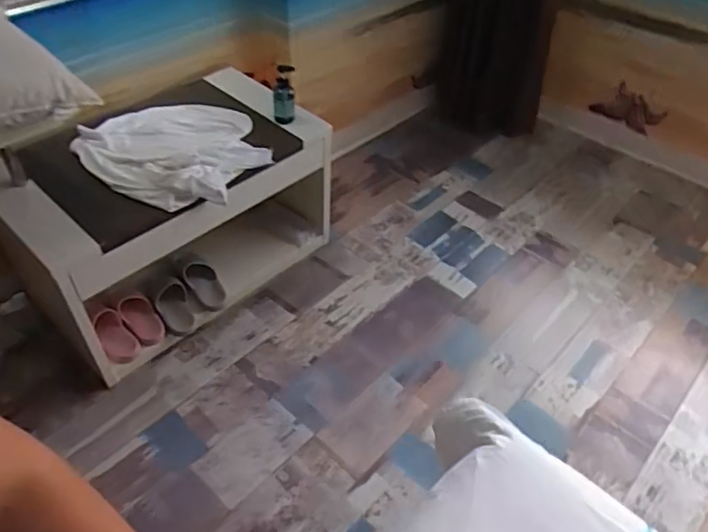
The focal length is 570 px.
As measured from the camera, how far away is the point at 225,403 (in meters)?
1.486

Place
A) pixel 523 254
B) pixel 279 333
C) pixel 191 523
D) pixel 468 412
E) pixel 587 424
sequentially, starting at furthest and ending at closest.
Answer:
pixel 523 254, pixel 279 333, pixel 587 424, pixel 191 523, pixel 468 412

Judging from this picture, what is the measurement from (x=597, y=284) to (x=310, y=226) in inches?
37.97

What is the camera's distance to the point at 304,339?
5.417ft

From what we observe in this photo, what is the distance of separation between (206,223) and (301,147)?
0.353 metres

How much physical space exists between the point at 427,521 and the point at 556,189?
5.638 ft

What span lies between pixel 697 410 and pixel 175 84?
1.771 metres

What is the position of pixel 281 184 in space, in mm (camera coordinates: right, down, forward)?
(-202, -228, 1584)

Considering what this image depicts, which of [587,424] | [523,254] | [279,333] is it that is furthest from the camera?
[523,254]

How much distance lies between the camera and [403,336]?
1.696 m

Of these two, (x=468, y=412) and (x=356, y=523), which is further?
(x=356, y=523)

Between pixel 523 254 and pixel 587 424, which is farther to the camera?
pixel 523 254

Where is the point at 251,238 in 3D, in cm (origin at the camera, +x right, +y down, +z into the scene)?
(-33.0, -8.8, 182.6)

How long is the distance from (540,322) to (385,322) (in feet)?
1.538

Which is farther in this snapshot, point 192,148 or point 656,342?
point 656,342

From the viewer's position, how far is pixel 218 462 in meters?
1.394

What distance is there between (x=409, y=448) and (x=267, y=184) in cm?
78.0

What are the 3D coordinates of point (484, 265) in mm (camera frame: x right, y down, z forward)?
(442, -1, 1917)

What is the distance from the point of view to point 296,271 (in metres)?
1.860

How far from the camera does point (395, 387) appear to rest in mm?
1567

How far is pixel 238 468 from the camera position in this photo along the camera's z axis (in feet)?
4.544

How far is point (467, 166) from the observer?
2.213 meters

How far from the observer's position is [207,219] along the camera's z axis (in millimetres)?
1429
